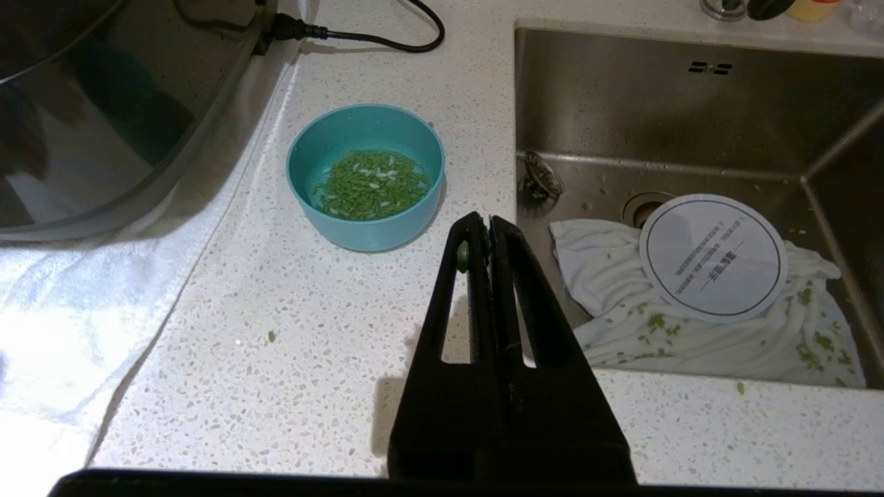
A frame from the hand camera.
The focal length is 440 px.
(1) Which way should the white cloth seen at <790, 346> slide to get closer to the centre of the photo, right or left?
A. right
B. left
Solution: B
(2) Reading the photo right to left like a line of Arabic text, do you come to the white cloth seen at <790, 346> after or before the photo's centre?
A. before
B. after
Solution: A
